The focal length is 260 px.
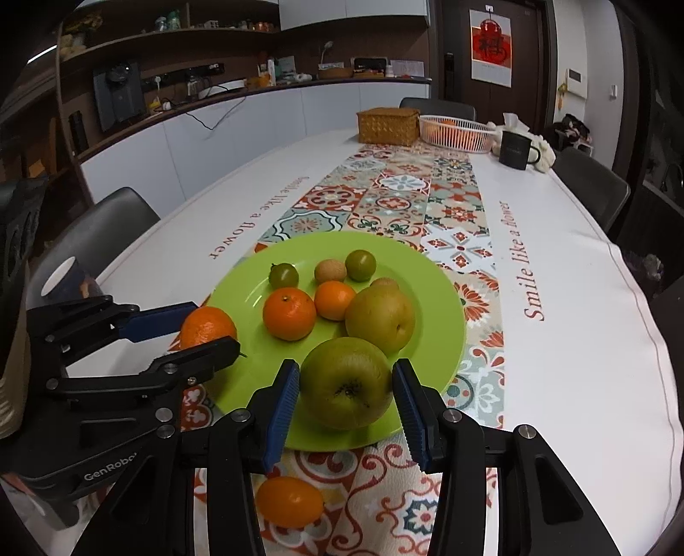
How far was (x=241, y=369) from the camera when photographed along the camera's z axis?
17.8 centimetres

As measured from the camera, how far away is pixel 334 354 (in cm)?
11.2

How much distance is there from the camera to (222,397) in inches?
6.04

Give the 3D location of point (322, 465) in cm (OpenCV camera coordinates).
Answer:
(-1.5, 10.6, 13.9)

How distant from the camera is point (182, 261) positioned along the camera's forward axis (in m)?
0.309

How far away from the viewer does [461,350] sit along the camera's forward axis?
0.546 feet

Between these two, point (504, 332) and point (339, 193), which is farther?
point (339, 193)

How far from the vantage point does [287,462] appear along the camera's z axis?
0.140 m

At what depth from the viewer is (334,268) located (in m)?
0.226

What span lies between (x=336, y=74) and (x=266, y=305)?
196.2cm

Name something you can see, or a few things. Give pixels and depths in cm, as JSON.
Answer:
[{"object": "patterned runner", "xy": [384, 504], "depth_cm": 11.8}, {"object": "green apple", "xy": [346, 382], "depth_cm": 10.9}, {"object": "pear", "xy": [380, 319], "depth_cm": 16.2}]

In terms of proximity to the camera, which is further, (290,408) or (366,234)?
(366,234)

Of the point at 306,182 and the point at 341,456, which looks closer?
the point at 341,456

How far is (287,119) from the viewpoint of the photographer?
4.610 feet

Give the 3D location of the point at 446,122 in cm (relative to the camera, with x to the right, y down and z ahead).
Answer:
(33.8, -57.7, 70.4)

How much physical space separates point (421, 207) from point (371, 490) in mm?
350

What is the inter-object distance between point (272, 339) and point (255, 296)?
52mm

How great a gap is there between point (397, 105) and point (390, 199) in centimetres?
149.2
